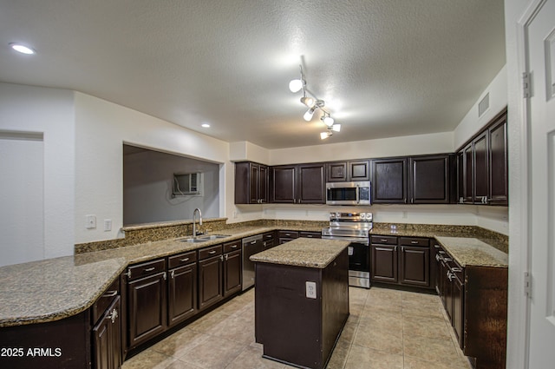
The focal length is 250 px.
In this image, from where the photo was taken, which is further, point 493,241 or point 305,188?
point 305,188

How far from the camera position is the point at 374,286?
4180 millimetres

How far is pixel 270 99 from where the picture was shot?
8.89 ft

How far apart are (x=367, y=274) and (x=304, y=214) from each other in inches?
67.8

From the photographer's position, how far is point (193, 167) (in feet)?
16.3

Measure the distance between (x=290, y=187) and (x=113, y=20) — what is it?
157 inches

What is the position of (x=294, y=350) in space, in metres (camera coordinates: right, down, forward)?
(0.14, 1.42, 2.15)

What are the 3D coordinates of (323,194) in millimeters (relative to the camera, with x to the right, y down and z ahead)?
(890, 200, 4820)

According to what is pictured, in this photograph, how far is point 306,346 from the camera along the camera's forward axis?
210 cm

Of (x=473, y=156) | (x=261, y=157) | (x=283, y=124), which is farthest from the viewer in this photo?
(x=261, y=157)

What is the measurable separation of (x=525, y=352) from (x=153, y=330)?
9.13 ft

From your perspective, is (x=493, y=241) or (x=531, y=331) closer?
(x=531, y=331)

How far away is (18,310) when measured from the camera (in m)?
1.25

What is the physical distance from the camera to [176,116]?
10.6ft

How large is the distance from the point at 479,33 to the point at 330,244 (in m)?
2.20

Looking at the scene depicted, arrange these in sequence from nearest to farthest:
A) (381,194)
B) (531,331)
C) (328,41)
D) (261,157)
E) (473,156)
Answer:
(531,331) → (328,41) → (473,156) → (381,194) → (261,157)

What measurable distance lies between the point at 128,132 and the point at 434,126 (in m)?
4.20

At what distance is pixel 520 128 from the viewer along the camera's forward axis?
1.16m

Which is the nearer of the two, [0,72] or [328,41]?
[328,41]

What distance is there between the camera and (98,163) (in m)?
2.64

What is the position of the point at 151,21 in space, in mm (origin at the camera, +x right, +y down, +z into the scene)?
(-758, -980, 1510)

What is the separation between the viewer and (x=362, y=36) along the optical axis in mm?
1666

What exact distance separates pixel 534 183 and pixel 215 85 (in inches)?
91.3
